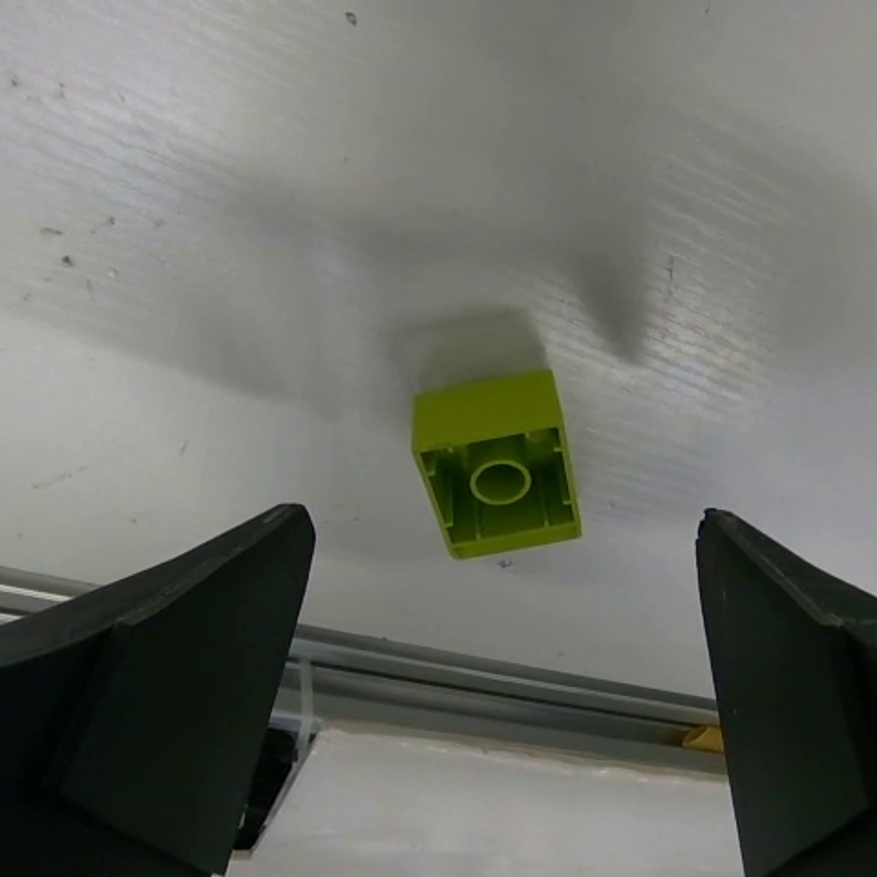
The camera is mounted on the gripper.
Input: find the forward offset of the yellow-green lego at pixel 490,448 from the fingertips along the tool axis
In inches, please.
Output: 0.6 inches
